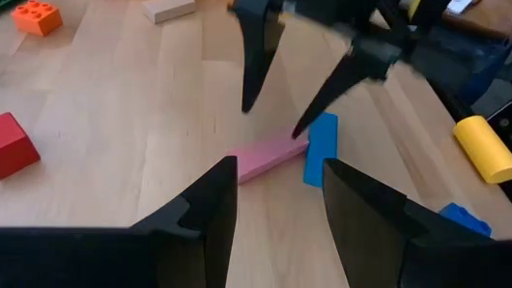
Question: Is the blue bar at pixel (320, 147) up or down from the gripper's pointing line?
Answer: Down.

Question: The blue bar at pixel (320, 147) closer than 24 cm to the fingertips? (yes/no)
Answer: Yes.

